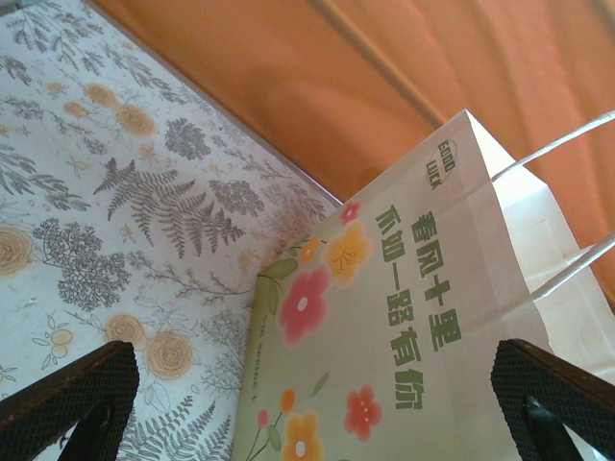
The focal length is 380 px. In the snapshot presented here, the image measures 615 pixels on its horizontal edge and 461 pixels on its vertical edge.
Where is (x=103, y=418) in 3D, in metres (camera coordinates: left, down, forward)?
(0.046, 0.042, 0.083)

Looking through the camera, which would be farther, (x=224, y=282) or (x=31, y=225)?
(x=224, y=282)

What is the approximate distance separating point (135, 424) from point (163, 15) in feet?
1.54

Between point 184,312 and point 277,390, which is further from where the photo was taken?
point 184,312

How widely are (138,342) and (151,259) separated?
76 millimetres

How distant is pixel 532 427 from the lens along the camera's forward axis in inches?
3.17

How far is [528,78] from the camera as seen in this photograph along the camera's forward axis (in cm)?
45.8

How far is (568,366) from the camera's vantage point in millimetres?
73

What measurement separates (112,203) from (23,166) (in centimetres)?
7.2

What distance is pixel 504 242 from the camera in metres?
0.18

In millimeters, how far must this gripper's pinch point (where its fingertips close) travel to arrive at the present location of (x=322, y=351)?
169

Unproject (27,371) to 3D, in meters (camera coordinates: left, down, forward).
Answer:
(0.186, 0.094, 0.245)

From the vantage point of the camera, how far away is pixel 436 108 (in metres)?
0.50

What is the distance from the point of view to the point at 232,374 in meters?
0.34

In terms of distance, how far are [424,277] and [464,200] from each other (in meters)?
0.05

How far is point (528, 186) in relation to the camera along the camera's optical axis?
292 mm

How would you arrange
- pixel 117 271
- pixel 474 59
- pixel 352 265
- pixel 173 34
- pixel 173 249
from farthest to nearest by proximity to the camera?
1. pixel 173 34
2. pixel 474 59
3. pixel 173 249
4. pixel 117 271
5. pixel 352 265

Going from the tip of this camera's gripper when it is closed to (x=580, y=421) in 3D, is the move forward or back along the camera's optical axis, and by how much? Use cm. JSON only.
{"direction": "back", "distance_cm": 3.0}

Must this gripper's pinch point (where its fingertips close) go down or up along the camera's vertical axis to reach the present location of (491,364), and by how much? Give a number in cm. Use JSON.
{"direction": "down", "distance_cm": 2.4}

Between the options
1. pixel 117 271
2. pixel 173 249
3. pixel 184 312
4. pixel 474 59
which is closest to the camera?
pixel 117 271

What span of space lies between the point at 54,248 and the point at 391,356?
26.5 cm

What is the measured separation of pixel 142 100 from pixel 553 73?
1.604 feet

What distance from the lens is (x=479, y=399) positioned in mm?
156

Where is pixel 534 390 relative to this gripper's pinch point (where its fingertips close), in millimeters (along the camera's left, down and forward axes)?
(-46, 1, -18)

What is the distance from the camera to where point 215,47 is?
1.621 ft

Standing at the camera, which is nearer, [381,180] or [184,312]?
[381,180]

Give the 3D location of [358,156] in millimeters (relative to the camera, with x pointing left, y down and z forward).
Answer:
(-77, -112, 570)
